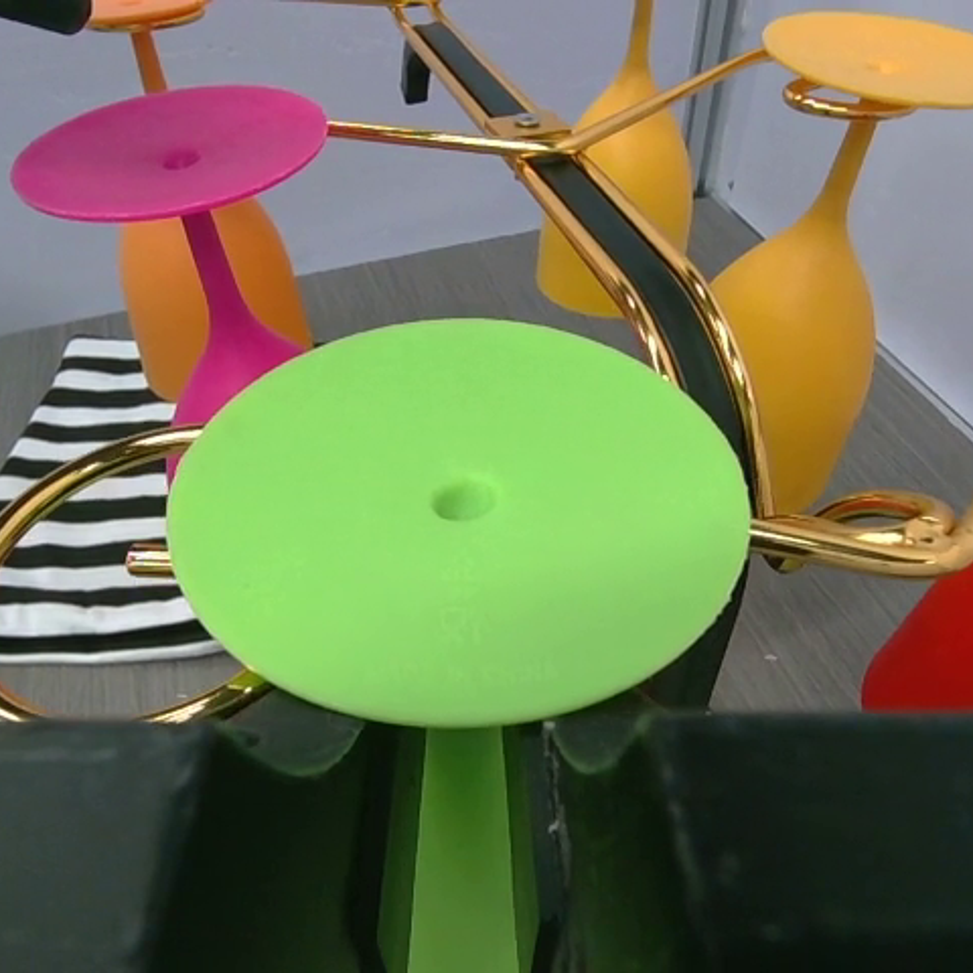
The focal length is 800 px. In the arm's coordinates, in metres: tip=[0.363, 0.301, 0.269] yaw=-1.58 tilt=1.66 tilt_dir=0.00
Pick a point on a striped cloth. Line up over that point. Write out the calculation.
Striped cloth: pixel (63, 603)
Where the gripper would land: (461, 590)
Offset right in the picture ≈ -0.230 m
Offset up in the picture ≈ 0.180 m
Picture right, in the arm's axes = (cos(yaw), sin(yaw)) = (cos(-1.58), sin(-1.58)) = (-0.009, -1.000)
Picture up, in the arm's axes = (-sin(yaw), cos(yaw)) = (1.000, -0.009)
Move = offset right × picture right + offset up × picture up = -0.230 × (-0.009, -1.000) + 0.180 × (1.000, -0.009) = (0.182, 0.228) m
Target = tip + move = (0.363, 0.301) + (0.182, 0.228) = (0.545, 0.529) m
Distance to move = √(0.182² + 0.228²) = 0.292 m
Already lined up (within 0.02 m)? 0.292 ≥ 0.02, so no
